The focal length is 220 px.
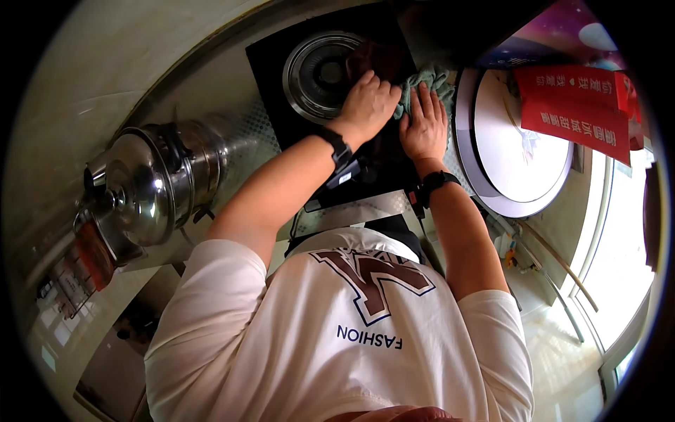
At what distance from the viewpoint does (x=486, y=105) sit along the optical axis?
320 millimetres

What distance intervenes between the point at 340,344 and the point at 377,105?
0.323 metres

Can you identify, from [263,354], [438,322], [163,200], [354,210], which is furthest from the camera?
[354,210]

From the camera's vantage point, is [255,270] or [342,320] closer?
[342,320]

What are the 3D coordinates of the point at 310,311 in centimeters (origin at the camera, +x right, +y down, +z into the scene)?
(-2.0, 8.6, 18.8)

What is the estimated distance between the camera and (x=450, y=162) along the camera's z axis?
0.413 metres

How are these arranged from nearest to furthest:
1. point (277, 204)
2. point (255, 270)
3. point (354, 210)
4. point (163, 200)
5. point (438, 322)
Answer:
point (438, 322) < point (255, 270) < point (277, 204) < point (163, 200) < point (354, 210)

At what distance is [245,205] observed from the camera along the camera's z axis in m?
0.242

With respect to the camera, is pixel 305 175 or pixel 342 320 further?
pixel 305 175

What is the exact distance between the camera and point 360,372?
0.142 metres

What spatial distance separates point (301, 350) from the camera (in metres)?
0.153

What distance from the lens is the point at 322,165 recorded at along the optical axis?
30.0 cm

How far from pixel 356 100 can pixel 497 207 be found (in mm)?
429

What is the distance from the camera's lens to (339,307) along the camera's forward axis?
0.619 feet

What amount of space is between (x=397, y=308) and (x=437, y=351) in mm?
63

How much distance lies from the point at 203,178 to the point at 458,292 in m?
0.509

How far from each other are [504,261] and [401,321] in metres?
0.930

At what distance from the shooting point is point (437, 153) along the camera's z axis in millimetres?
364

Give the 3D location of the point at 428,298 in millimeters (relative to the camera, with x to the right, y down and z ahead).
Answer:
(103, 84, 201)

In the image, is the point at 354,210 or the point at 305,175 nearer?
the point at 305,175

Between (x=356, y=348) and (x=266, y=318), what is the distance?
0.282 feet

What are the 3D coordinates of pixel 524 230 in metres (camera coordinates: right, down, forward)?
(0.786, 0.049, 0.611)

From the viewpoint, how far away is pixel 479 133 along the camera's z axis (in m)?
0.352
